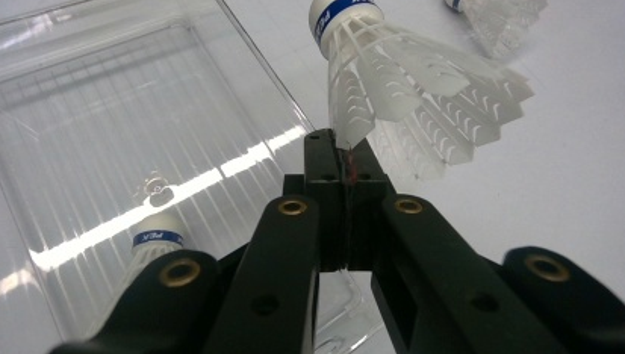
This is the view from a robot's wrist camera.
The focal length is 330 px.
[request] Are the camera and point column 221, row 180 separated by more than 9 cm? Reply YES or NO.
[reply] YES
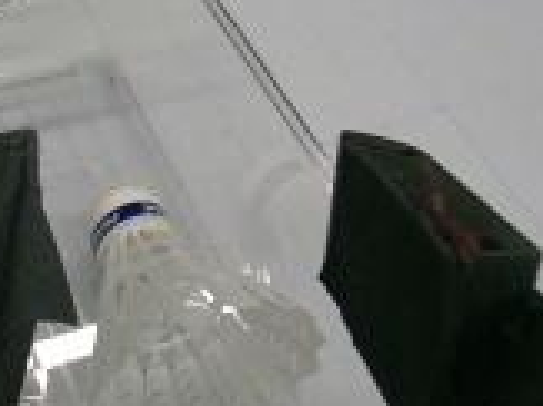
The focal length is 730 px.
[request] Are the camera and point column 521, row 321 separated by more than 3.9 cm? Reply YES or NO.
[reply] YES
